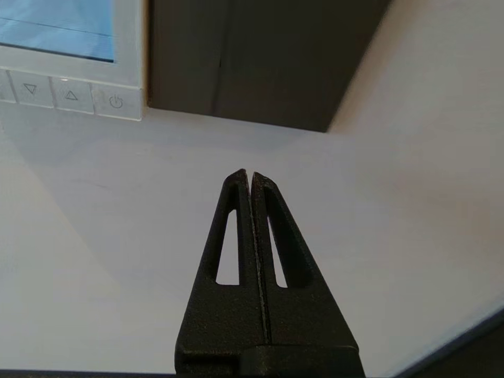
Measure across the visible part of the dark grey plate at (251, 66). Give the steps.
Real span: about 8.4 cm
Edge pixels: (148, 66), (358, 66)
Apparent span = 358 - 148 = 210 px
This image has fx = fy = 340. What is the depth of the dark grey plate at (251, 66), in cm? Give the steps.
Depth = focal length * real span / apparent span = 340 * 8.4 / 210 = 13.6 cm
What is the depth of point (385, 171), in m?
0.192
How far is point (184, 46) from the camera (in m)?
0.129
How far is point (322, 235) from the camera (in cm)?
23.2
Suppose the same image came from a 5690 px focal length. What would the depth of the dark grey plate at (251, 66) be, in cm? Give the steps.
Depth = focal length * real span / apparent span = 5690 * 8.4 / 210 = 227.6 cm
